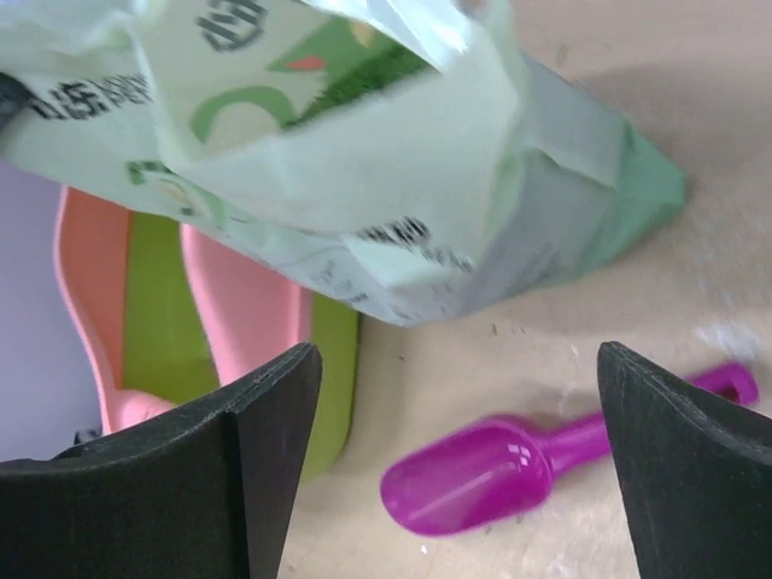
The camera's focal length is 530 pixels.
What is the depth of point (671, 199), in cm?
27.8
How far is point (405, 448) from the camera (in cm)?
39.8
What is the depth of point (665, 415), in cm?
10.0
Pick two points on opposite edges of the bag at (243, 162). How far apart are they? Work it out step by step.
True size ≈ 29.8 cm
Edge pixels: (11, 162), (670, 162)
Size in the image = 670 − 11 = 659 px
